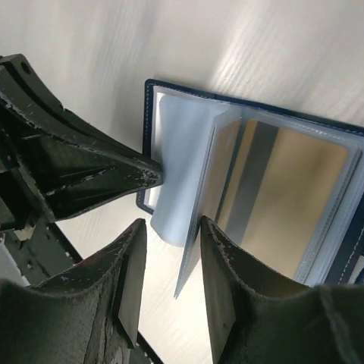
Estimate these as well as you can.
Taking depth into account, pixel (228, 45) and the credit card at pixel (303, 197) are 9.9 centimeters apart.
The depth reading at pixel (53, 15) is 27.3 centimeters.
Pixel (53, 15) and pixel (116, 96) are 11.1 centimeters apart.
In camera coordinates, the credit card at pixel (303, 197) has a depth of 16.2 centimeters.
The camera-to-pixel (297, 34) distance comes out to 15.2 centimeters.
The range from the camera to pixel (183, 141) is 19.3 centimeters.
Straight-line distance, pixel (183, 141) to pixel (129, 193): 5.1 centimeters.
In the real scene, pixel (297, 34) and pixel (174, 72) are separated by 8.2 centimeters, point to point.
